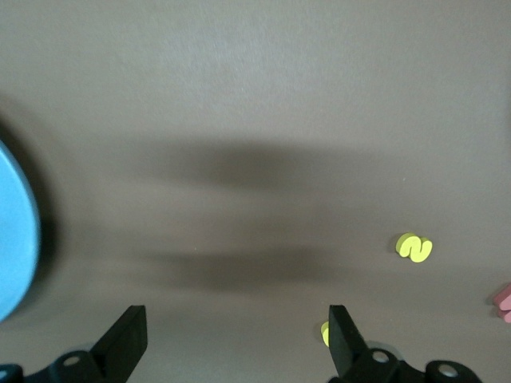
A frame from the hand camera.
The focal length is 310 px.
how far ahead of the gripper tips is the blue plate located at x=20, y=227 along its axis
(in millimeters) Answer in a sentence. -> The along-axis distance from the fingertips to the blue plate located at x=20, y=227 works out to 55 mm.
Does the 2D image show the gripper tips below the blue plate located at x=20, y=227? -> Yes.
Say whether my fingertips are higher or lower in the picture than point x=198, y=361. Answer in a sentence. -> In the picture, the fingertips appear higher than point x=198, y=361.
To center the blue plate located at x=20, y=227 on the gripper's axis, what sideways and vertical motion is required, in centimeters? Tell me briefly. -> Shift 15.7 cm to the left and 3.5 cm up.
